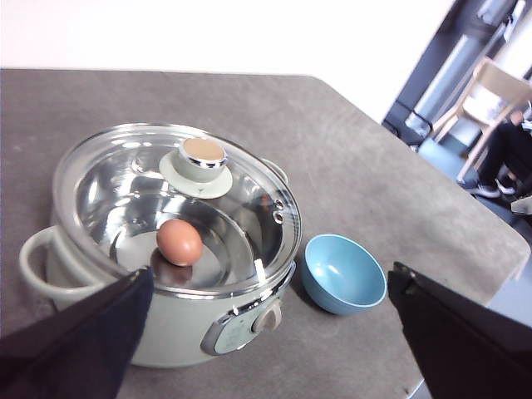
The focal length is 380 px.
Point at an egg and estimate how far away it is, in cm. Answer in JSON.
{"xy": [179, 244], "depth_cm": 40.7}
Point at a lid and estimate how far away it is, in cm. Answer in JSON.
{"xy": [113, 195], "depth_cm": 40.3}
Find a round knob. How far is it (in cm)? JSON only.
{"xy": [268, 320], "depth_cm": 36.2}
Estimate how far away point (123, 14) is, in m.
0.724
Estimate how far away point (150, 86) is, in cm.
78.2
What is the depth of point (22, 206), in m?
0.463
